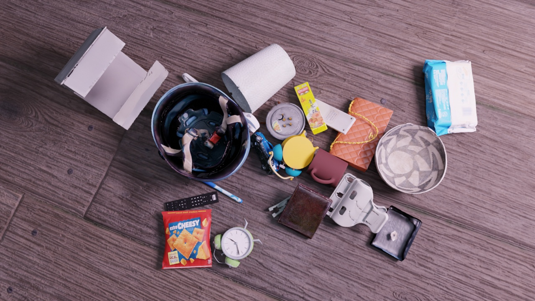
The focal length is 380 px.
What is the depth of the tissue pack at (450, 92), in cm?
101.0
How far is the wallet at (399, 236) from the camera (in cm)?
96.6
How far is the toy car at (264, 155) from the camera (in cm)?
101.6
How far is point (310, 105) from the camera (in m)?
1.008
